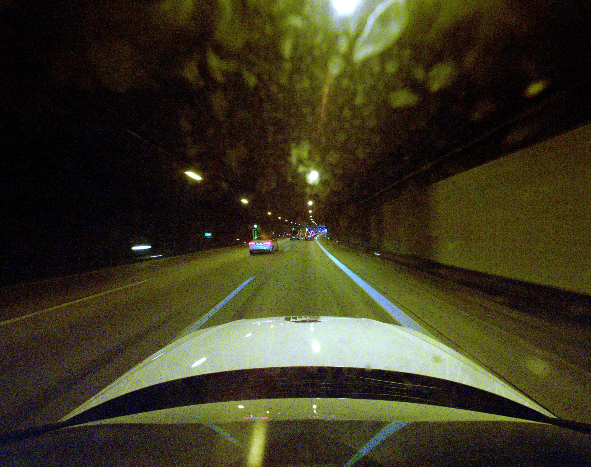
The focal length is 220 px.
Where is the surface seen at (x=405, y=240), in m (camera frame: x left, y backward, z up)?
(-5.68, -11.86, -0.45)

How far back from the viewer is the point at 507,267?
5.93 m

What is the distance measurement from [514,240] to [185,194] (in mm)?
21536

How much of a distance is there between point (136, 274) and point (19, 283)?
3054 millimetres

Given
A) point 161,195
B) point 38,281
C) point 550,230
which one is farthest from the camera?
point 161,195

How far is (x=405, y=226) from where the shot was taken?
11790 mm

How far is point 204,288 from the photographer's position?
6307 mm

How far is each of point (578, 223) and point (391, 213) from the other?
30.2ft

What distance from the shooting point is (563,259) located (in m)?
4.64

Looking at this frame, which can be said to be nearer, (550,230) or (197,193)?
(550,230)

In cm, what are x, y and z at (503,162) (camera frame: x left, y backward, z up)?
(-543, -589, 184)

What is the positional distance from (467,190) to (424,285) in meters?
3.52

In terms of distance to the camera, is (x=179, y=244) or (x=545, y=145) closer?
(x=545, y=145)

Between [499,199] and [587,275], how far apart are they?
2.49m

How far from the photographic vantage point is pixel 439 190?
872cm

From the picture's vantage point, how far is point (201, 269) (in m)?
9.58

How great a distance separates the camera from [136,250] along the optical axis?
1401 centimetres

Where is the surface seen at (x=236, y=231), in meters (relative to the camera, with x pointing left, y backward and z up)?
(9.66, -33.70, 0.15)

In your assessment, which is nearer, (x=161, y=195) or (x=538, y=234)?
(x=538, y=234)

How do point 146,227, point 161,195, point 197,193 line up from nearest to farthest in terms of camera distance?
1. point 146,227
2. point 161,195
3. point 197,193

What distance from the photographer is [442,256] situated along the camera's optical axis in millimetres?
8709

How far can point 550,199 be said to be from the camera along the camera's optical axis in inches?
190

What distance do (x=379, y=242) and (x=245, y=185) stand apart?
1165 cm
